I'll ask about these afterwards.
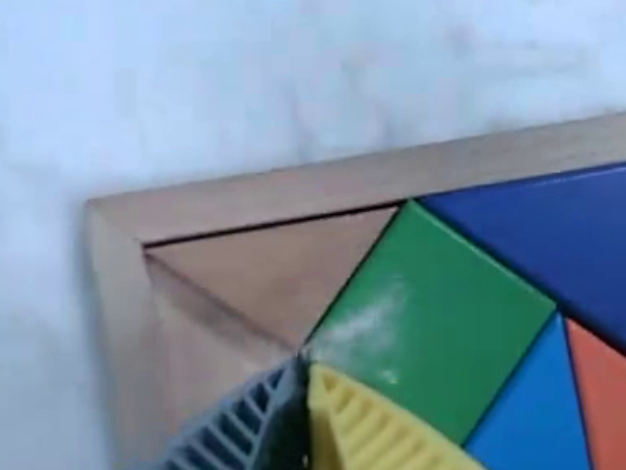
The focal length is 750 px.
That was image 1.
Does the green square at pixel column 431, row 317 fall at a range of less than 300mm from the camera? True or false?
True
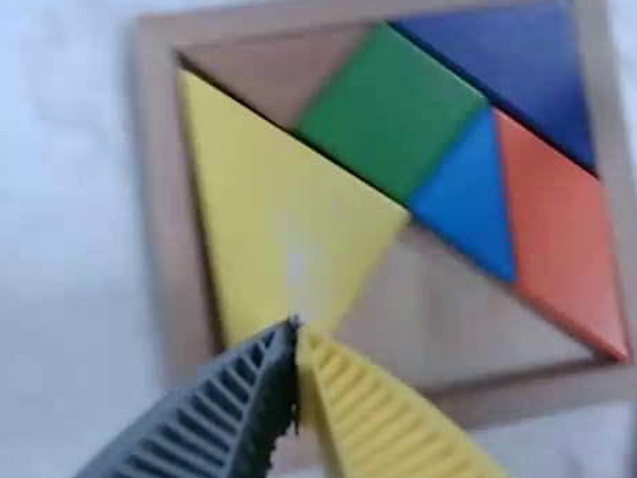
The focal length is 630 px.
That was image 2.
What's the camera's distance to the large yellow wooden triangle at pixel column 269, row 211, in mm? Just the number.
142
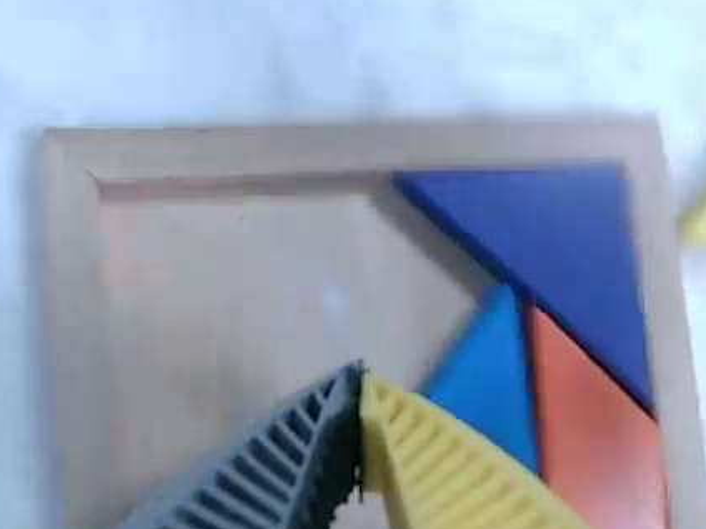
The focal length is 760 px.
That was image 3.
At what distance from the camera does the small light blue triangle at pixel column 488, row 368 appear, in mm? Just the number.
130
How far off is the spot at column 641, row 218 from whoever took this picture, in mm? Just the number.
137
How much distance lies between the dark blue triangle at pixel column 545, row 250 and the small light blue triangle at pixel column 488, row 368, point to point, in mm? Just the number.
23
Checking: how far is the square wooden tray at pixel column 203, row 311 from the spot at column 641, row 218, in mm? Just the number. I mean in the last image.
81
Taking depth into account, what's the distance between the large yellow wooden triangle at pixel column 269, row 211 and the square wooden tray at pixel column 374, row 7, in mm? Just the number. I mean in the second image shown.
52
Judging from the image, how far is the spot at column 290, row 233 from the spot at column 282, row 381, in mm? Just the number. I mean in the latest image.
26
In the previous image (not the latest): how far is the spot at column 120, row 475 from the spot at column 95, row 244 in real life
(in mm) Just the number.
70
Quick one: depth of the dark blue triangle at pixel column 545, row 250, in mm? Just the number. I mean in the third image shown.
133
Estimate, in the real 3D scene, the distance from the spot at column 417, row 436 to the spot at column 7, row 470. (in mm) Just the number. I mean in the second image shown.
102
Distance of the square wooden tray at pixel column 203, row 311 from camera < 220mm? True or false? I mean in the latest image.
True
